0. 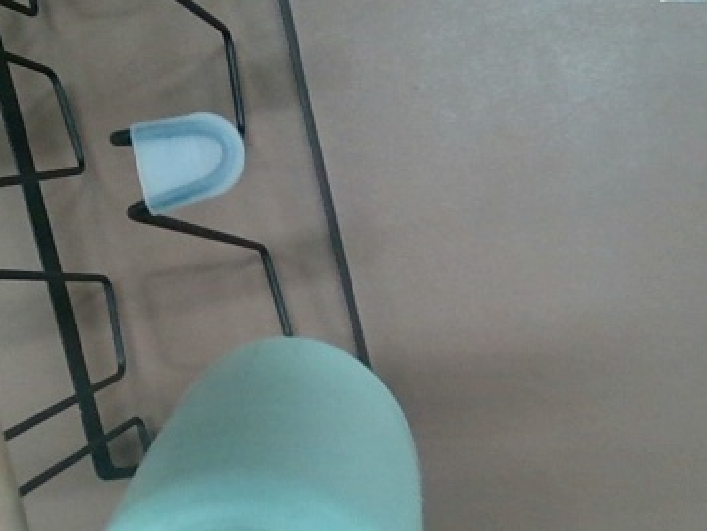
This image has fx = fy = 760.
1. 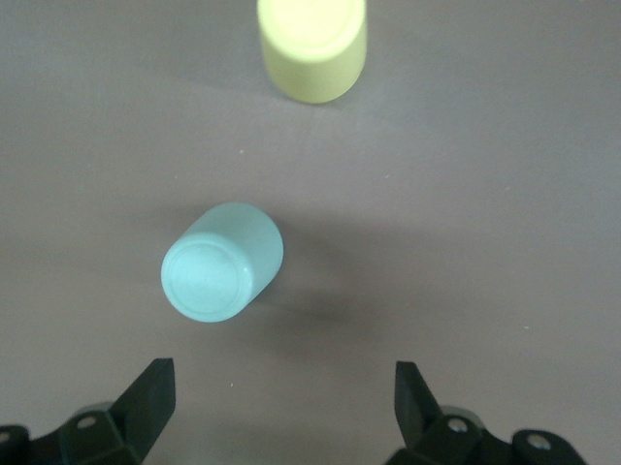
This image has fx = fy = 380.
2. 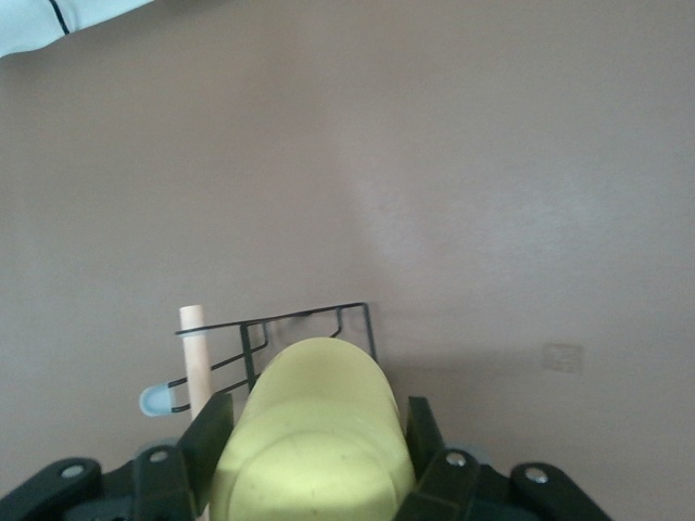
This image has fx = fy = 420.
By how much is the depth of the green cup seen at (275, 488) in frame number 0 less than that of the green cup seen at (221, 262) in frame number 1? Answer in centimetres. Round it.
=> 10 cm
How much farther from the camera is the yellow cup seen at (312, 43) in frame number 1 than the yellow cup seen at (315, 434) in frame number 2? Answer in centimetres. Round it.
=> 8 cm
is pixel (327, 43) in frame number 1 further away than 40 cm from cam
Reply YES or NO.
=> NO
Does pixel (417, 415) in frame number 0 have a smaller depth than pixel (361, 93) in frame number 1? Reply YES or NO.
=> NO
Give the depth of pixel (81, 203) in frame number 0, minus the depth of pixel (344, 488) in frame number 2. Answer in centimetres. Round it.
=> 22 cm
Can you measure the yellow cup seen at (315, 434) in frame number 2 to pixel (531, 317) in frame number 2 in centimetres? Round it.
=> approximately 29 cm
